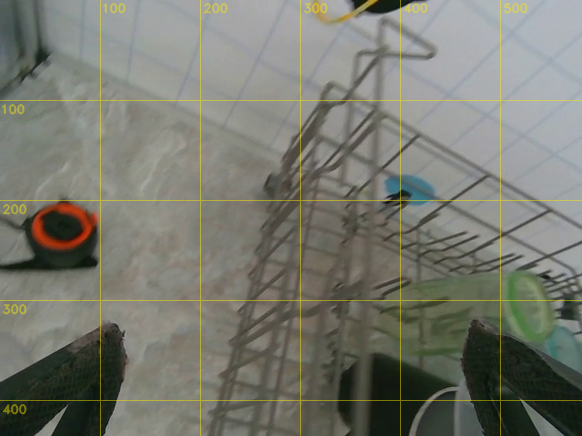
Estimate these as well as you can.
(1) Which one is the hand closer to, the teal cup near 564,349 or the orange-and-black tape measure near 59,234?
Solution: The orange-and-black tape measure
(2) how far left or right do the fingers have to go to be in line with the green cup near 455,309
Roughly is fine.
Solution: 15 cm right
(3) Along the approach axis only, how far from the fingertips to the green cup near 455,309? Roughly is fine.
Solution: 19 cm
